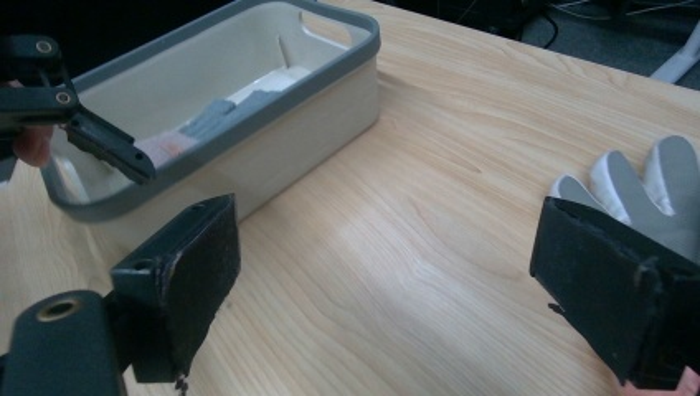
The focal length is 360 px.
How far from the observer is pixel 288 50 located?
42.0 cm

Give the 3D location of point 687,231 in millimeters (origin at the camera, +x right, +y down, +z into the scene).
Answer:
(185, 18, 195)

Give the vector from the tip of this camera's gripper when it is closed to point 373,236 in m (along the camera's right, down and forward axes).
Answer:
(0.010, 0.020, 0.153)

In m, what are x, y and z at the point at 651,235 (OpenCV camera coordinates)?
(0.169, 0.020, 0.199)

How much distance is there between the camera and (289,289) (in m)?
0.249

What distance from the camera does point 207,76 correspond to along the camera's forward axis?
0.389 m

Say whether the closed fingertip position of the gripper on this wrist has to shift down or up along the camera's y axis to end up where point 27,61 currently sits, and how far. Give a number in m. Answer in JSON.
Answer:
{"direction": "up", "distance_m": 0.063}

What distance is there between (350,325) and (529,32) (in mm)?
1647

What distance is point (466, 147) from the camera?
30.7 cm

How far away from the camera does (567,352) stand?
196 millimetres

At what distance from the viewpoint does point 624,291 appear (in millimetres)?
64

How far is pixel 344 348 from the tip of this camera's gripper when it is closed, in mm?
135

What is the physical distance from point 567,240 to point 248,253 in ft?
0.768

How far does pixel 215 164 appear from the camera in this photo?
0.793 feet

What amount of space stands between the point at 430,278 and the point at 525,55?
28.4cm

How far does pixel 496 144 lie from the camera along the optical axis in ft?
0.999

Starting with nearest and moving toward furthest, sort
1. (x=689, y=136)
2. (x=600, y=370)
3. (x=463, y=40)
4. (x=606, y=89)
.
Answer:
1. (x=600, y=370)
2. (x=689, y=136)
3. (x=606, y=89)
4. (x=463, y=40)

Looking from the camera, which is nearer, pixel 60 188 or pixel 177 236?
pixel 177 236

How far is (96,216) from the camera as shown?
21.0cm

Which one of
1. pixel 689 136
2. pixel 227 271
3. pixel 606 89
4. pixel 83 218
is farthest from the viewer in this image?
pixel 606 89

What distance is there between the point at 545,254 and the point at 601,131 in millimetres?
274

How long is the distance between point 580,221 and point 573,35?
1697 mm

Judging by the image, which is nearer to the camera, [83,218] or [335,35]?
[83,218]

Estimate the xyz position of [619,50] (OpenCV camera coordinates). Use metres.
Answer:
(0.990, -0.542, 1.296)

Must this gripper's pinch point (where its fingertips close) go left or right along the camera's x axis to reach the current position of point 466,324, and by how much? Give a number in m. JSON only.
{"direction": "right", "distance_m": 0.062}

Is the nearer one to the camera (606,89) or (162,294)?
(162,294)

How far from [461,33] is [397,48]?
7.9 cm
